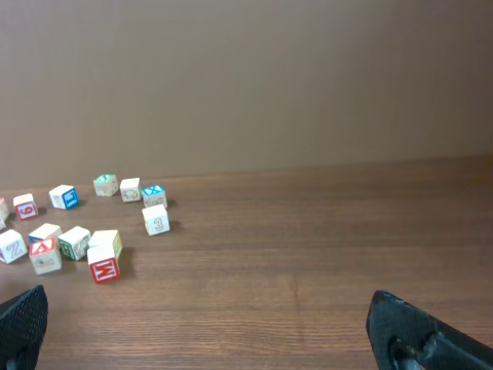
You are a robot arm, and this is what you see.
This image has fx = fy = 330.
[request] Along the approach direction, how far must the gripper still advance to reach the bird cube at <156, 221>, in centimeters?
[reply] 32.5
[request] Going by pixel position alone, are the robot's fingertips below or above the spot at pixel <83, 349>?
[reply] above
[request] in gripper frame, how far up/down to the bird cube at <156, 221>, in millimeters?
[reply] down: 166
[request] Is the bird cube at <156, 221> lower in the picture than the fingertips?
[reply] no
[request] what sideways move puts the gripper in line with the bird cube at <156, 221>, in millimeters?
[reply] left: 72
